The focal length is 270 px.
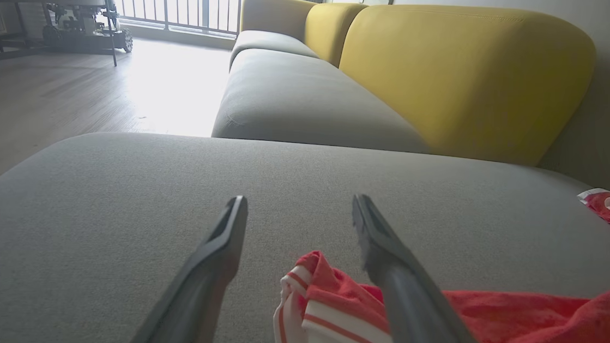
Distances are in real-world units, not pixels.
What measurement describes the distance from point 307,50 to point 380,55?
624mm

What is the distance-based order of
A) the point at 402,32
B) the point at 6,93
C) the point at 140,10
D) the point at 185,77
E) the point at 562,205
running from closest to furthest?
the point at 562,205 < the point at 402,32 < the point at 6,93 < the point at 185,77 < the point at 140,10

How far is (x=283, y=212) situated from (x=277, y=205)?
1.4cm

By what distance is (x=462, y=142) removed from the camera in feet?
2.28

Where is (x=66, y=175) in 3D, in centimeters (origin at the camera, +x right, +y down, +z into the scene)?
(-28.2, 0.6, 29.8)

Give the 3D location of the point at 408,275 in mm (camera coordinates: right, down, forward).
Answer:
(27, 28, 72)

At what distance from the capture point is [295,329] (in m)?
0.18

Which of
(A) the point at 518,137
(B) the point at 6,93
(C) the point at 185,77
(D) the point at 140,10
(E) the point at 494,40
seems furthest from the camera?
(D) the point at 140,10

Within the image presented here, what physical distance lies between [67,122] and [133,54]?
58.45 inches

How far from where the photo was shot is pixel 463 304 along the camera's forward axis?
0.22 m

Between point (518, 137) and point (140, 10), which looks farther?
point (140, 10)

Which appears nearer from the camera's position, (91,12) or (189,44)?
(91,12)

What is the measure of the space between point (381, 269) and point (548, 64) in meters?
0.79

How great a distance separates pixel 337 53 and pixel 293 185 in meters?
1.46

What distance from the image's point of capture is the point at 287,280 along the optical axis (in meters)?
0.20

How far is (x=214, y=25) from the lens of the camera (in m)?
3.11

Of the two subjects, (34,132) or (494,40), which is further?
(34,132)

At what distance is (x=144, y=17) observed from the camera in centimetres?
293.1

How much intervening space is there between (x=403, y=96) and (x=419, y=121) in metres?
0.13

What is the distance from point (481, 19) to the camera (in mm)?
656

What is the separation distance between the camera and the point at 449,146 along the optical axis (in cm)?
71.4

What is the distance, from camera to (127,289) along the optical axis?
195 mm

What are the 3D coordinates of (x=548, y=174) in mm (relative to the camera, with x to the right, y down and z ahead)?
(518, 7, 564)
